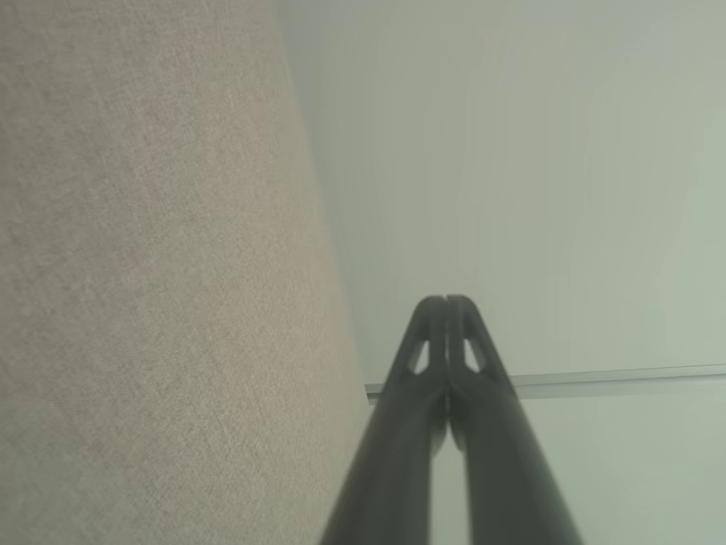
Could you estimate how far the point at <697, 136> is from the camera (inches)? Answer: About 23.4 inches.
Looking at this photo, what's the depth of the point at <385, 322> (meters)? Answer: About 0.905 meters.
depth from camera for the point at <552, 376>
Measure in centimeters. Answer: About 85.6 centimeters.
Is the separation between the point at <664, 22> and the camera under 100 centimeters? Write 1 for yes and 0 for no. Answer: 1
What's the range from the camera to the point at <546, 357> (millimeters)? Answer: About 843 millimeters.
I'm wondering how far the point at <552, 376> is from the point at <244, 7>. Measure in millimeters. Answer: About 772 millimeters.
